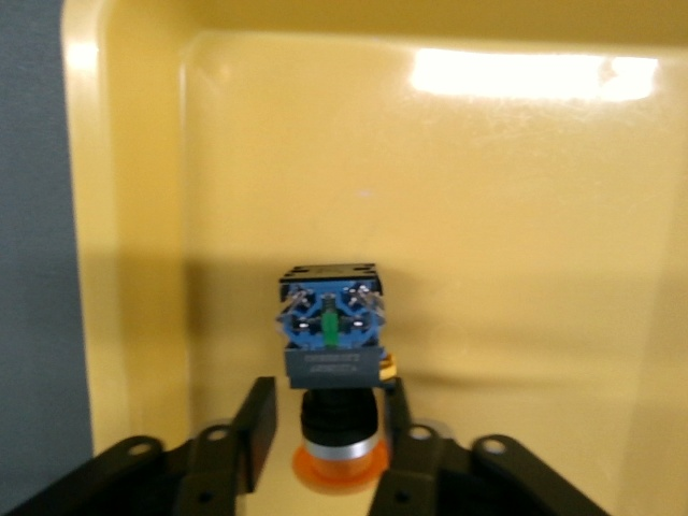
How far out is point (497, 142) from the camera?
0.16m

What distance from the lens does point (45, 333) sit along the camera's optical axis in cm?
18.2

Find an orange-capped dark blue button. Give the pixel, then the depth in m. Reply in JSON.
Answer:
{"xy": [331, 333], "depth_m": 0.136}

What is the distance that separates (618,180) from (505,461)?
0.379ft

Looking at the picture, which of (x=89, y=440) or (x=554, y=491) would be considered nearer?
(x=554, y=491)

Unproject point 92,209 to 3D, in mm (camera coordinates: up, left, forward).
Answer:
(16, 82, 134)

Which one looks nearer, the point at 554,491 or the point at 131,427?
the point at 554,491

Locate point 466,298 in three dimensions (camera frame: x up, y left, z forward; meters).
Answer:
(-0.015, -0.048, 0.166)

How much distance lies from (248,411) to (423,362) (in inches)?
2.91

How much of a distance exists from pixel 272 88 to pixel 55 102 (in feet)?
0.29

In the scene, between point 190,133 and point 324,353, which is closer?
point 324,353

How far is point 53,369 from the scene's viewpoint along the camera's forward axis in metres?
0.18

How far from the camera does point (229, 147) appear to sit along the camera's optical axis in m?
0.16

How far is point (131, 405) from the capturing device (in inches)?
5.81

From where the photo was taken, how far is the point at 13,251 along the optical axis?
176 mm

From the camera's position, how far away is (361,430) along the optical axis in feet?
0.46

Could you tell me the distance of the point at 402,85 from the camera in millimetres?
154

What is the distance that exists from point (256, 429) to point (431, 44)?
147mm
